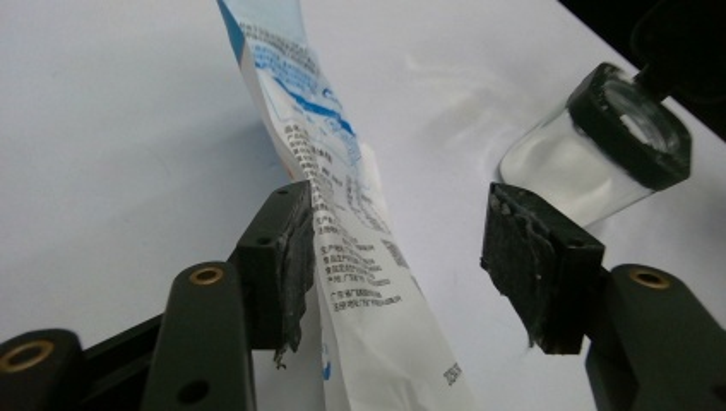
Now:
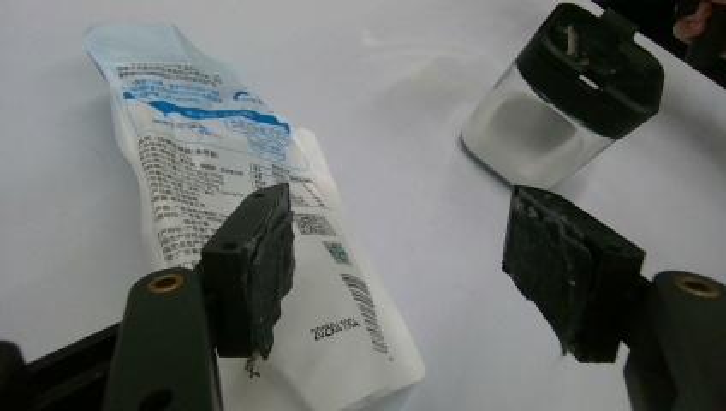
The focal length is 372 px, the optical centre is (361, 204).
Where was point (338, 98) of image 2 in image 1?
[387, 120]
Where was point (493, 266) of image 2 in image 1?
hidden
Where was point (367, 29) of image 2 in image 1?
[411, 55]
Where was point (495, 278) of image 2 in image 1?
hidden
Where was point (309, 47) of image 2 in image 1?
[360, 67]
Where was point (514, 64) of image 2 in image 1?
[562, 109]
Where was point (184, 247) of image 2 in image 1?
hidden
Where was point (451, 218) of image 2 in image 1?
hidden
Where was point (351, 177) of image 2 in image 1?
[401, 199]
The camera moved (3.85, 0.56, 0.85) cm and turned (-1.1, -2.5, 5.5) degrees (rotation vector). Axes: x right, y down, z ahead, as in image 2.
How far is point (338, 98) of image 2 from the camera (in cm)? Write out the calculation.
Same point in image 1: (387, 120)
Lens distortion: small
With the camera's turn undone = (387, 120) rotated by (1.1, 2.5, -5.5) degrees = (395, 109)
Shift in x = 395 - 338 = 57 px
Pixels from centre = 395 - 361 = 34 px
Depth = (focal length × move right - pixels from centre × move ahead) / shift = (372 × 3.85 - 34 × 0.85) / 57 = (1432.2 - 28.9) / 57 = 1403.3 / 57 = 24.6 cm
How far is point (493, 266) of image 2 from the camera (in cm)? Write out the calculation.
Same point in image 1: hidden, so can't triangulate
Depth ≈ 21.1 cm
